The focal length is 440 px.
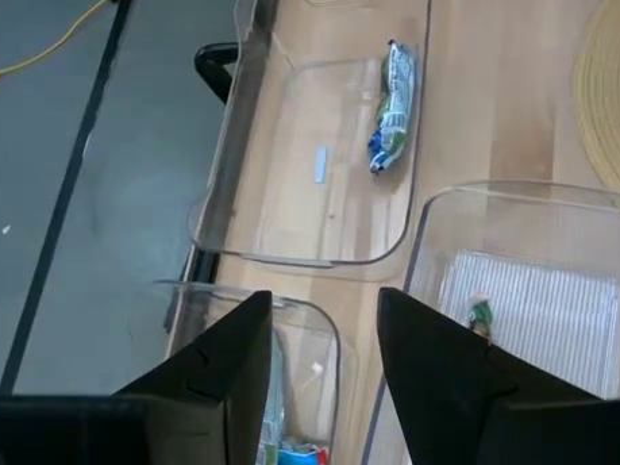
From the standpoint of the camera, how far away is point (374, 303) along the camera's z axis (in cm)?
36.3

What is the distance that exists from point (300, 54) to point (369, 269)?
257 mm

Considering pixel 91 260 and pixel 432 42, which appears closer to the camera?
pixel 432 42

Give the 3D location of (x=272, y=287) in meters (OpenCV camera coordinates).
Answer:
(-0.034, 0.049, 0.389)

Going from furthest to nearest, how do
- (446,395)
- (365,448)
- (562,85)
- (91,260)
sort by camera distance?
(91,260) > (562,85) > (365,448) > (446,395)

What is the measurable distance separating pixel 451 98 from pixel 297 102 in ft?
0.503

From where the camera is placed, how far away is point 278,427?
0.336 m

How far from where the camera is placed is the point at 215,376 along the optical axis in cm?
6.4

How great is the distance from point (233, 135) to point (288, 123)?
2.34 inches

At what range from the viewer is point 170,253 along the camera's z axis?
1.488 meters

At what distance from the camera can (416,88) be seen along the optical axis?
42.6cm

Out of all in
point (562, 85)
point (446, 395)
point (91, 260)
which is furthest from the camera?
point (91, 260)

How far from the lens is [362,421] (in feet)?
1.098

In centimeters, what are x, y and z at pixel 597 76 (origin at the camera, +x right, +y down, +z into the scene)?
(24.1, -13.1, 37.9)

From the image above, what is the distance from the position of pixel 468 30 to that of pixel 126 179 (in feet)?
4.872

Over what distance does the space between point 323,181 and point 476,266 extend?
157 mm

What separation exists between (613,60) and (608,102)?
0.040m

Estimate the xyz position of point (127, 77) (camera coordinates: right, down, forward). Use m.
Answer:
(-0.765, -0.648, 1.789)

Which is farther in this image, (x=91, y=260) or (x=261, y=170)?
(x=91, y=260)

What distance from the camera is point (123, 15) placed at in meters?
1.906

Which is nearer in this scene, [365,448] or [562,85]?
[365,448]

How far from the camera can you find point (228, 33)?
168.3 centimetres

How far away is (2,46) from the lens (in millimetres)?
2129
